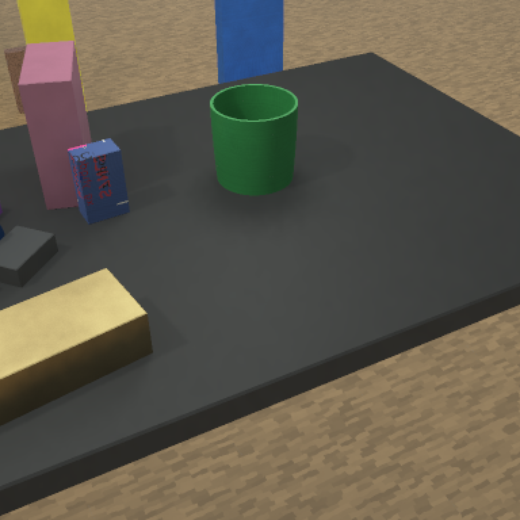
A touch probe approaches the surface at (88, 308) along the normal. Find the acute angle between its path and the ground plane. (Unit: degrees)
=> 90 deg.
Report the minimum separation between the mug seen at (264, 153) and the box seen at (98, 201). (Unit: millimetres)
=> 106 mm.
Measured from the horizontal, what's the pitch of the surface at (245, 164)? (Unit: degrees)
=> 87 deg.
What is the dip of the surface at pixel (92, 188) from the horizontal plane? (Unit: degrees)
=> 90 deg.
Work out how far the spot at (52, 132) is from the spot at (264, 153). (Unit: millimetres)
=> 216 mm.
